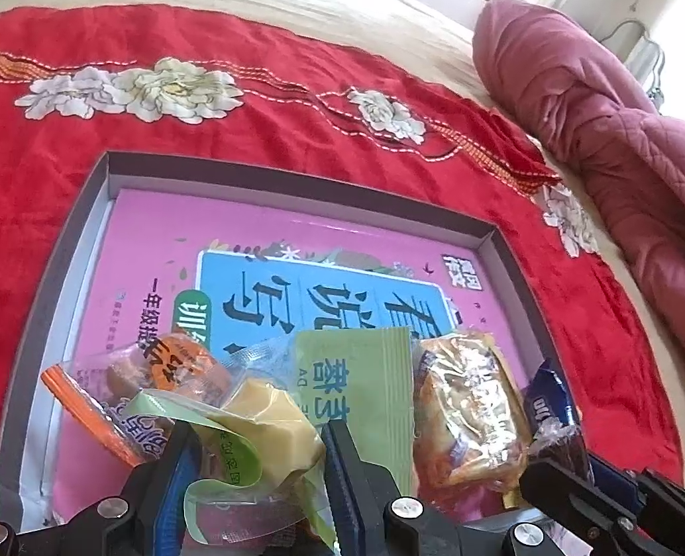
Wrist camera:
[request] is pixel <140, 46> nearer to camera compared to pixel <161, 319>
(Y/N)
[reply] N.
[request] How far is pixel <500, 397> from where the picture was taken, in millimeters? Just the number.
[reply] 196
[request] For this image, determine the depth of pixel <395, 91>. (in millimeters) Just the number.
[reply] 486
